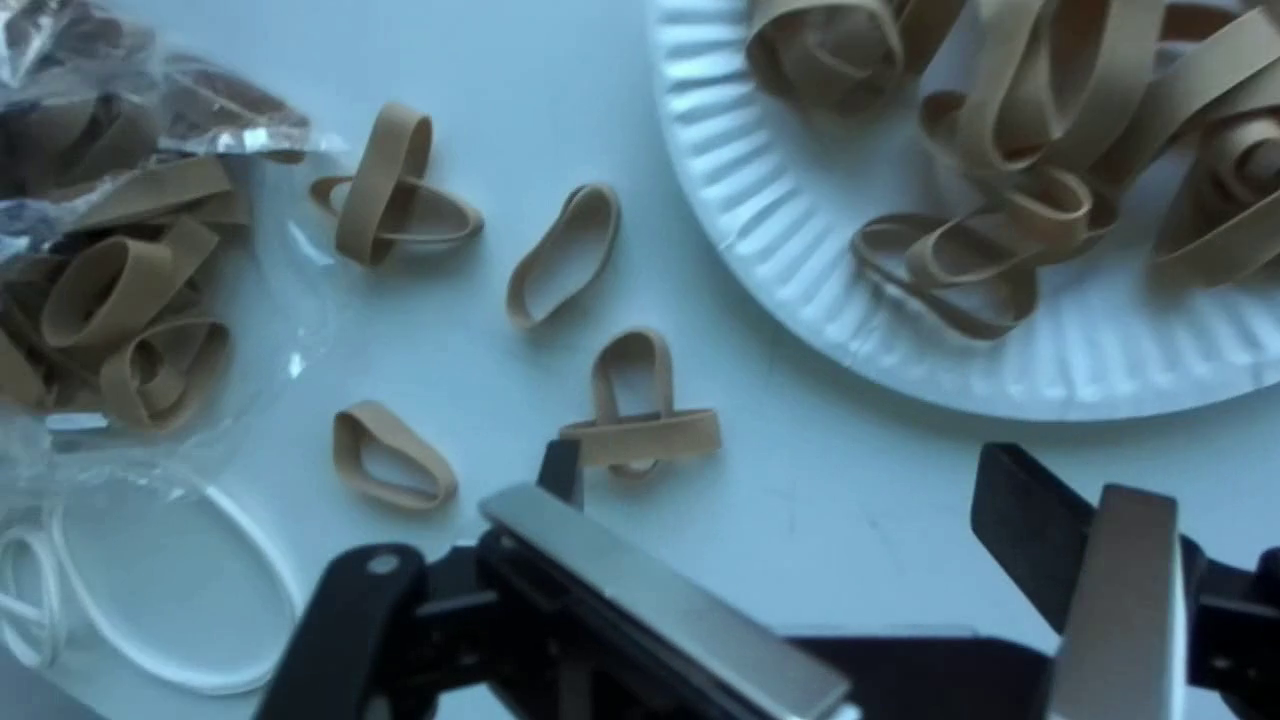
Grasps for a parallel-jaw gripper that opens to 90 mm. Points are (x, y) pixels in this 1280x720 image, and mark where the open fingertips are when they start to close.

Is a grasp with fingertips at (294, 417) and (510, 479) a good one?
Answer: No

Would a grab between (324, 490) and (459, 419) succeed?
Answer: Yes

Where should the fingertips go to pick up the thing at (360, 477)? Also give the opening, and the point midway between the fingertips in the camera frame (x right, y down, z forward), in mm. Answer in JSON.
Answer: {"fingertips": [[384, 519], [412, 392]], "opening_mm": 55, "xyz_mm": [-92, 35, 275]}

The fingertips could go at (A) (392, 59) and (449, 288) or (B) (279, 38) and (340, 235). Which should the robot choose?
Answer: A

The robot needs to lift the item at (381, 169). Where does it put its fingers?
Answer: [[397, 87], [441, 264]]

